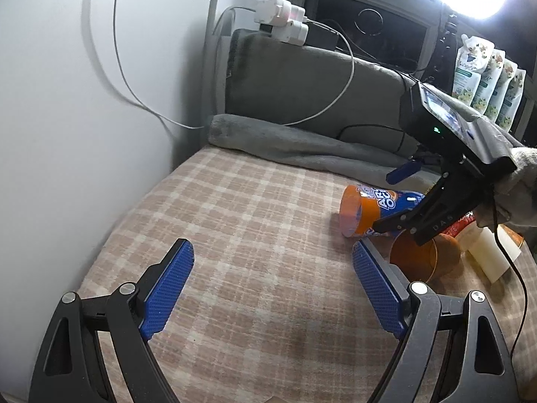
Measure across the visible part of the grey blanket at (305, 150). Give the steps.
Actual span ≈ 6.0 cm
Opposite edges: (302, 167), (310, 132)
Span in the image = √((310 - 302)² + (167 - 132)²) = 36 px
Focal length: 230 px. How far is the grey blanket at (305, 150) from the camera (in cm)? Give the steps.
Depth = focal length · actual span / span in the image = 230 · 6.0 / 36 = 38.3 cm
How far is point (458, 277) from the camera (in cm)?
22.7
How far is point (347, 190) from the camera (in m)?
0.277
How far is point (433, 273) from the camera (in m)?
0.177
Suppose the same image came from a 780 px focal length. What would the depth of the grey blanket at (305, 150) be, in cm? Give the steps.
Depth = focal length · actual span / span in the image = 780 · 6.0 / 36 = 130.0 cm
